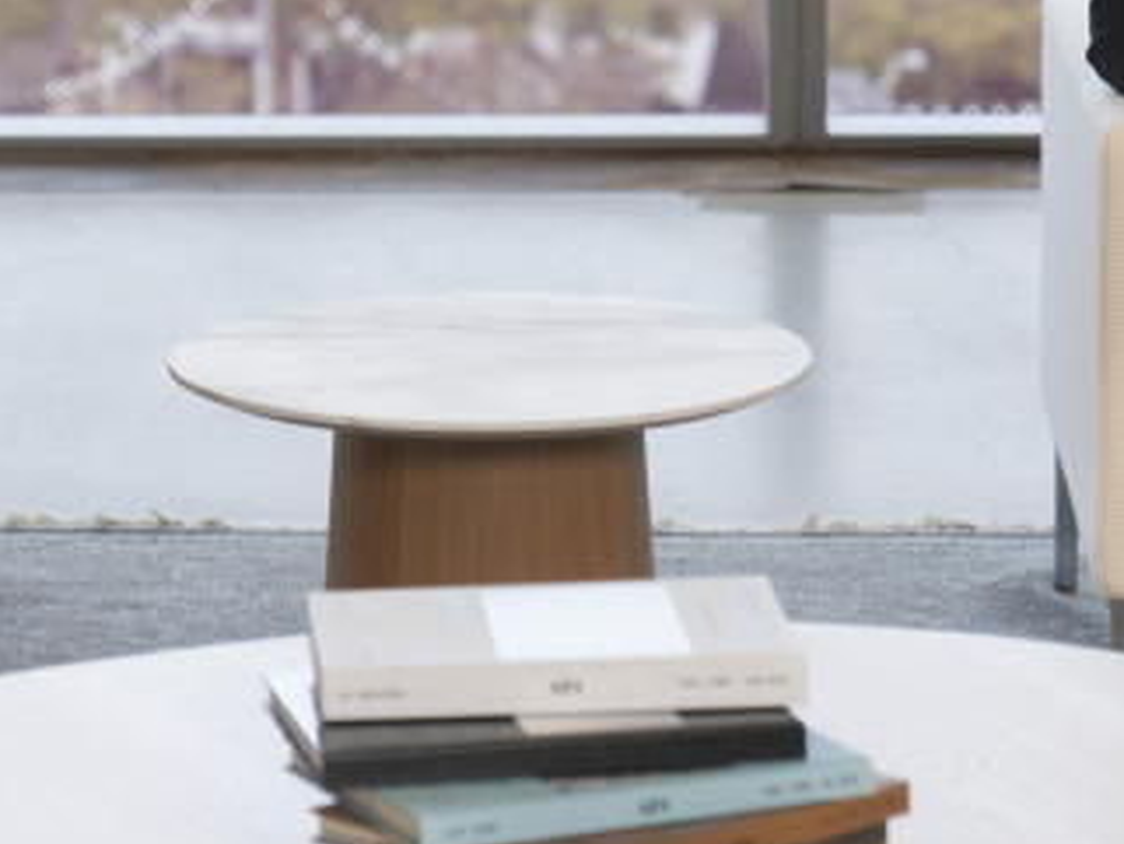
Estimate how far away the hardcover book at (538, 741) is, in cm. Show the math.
Opposite edges: (279, 730), (804, 755)
Real size ≈ 29.8 cm
Size in the image = √((804 − 279)² + (755 − 730)²) = 526 px
Focal length ≈ 4120 px
Distance from the camera = focal length × real size ÷ size in the image = 4120 × 29.8 ÷ 526 = 233.4 cm
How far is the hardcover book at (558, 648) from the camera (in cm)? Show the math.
Opposite edges: (310, 663), (802, 645)
Real size ≈ 28.3 cm
Size in the image = √((802 − 310)² + (663 − 645)²) = 492 px
Distance from the camera = focal length × real size ÷ size in the image = 4120 × 28.3 ÷ 492 = 237.0 cm
